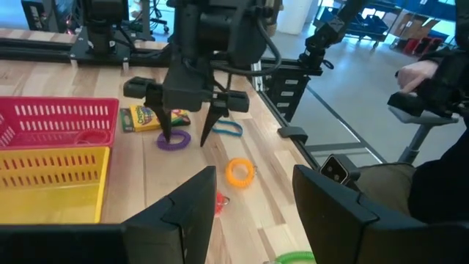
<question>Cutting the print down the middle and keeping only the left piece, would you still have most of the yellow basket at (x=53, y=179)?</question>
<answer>yes</answer>
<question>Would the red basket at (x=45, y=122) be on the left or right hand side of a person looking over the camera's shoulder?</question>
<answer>left</answer>
